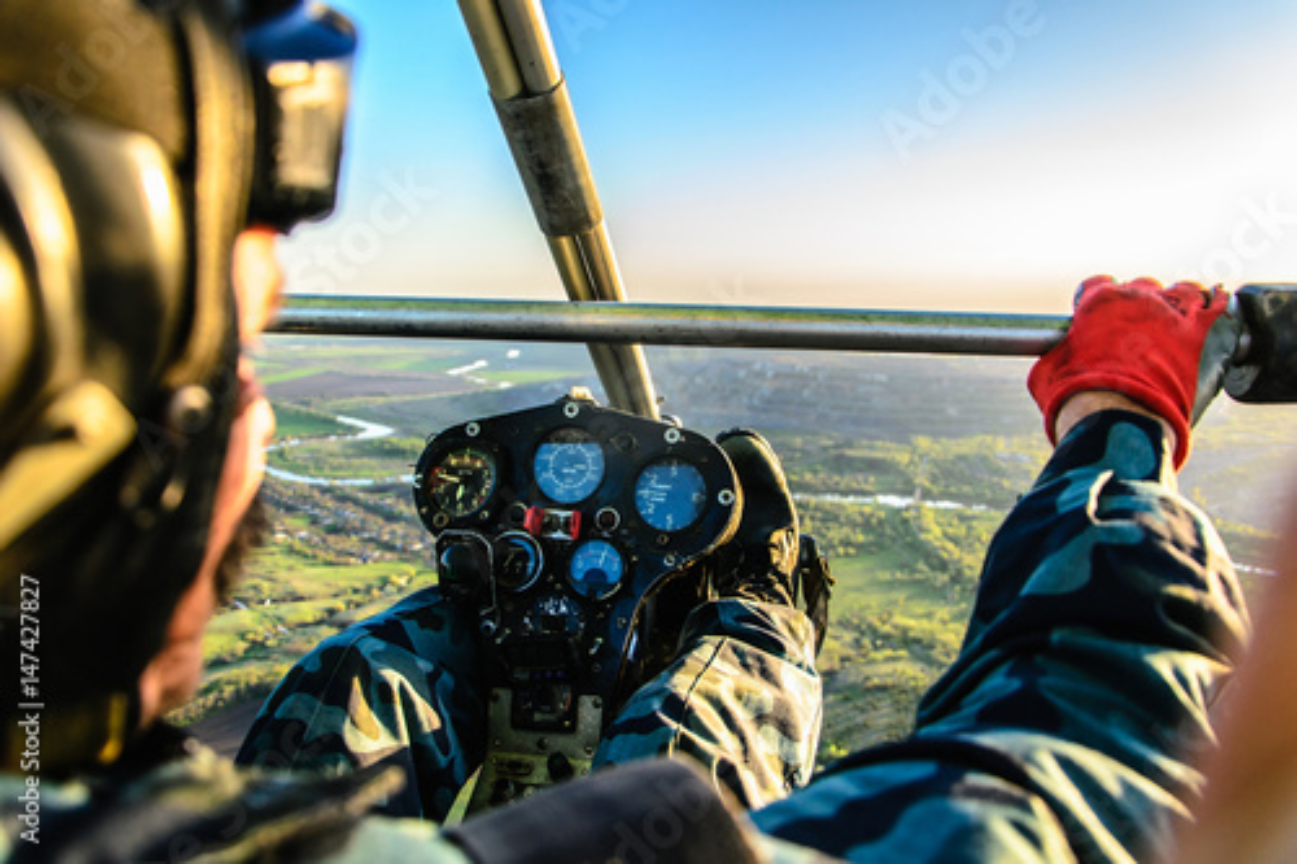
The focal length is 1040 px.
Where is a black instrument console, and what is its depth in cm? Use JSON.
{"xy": [566, 566], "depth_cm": 96.9}
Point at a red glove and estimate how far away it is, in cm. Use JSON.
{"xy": [1142, 351], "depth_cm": 60.8}
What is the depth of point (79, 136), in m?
0.303
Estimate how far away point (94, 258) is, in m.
0.302
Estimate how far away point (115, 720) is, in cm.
33.4
